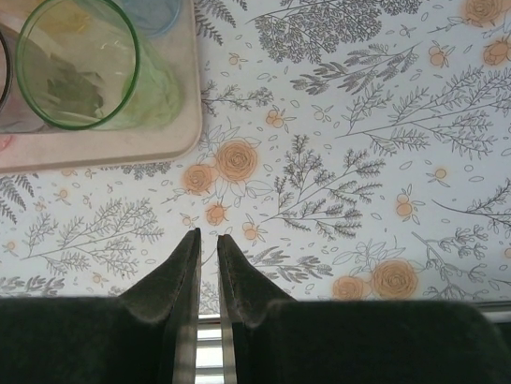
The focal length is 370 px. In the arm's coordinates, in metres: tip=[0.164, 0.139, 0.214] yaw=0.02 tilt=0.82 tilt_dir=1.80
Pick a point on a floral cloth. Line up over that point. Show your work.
Floral cloth: pixel (349, 160)
Where the gripper would land: (259, 198)
Offset right in the image ≈ 0.081 m
Offset up in the image ≈ 0.036 m
Image right, in the arm's axes = (cos(yaw), sin(yaw)) = (cos(0.02), sin(0.02)) = (1.000, 0.020)
Image up, in the arm's axes = (-sin(yaw), cos(yaw)) = (-0.020, 1.000)
Move = offset right × image right + offset up × image up = 0.081 × (1.000, 0.020) + 0.036 × (-0.020, 1.000) = (0.080, 0.038) m
Goal = tip + move = (0.164, 0.139) + (0.080, 0.038) = (0.244, 0.177) m
Distance to move = √(0.080² + 0.038²) = 0.089 m
Lined up before the move (within 0.02 m)? 0.089 ≥ 0.02, so no
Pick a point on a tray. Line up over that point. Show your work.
Tray: pixel (31, 153)
Where the gripper would land: (259, 198)
Offset right in the image ≈ -0.239 m
Offset up in the image ≈ 0.045 m
Image right, in the arm's axes = (cos(yaw), sin(yaw)) = (cos(0.02), sin(0.02)) = (1.000, 0.020)
Image up, in the arm's axes = (-sin(yaw), cos(yaw)) = (-0.020, 1.000)
Move = offset right × image right + offset up × image up = -0.239 × (1.000, 0.020) + 0.045 × (-0.020, 1.000) = (-0.240, 0.040) m
Goal = tip + move = (0.164, 0.139) + (-0.240, 0.040) = (-0.076, 0.179) m
Distance to move = √((-0.240)² + 0.040²) = 0.243 m
Lined up before the move (within 0.02 m)? 0.243 ≥ 0.02, so no
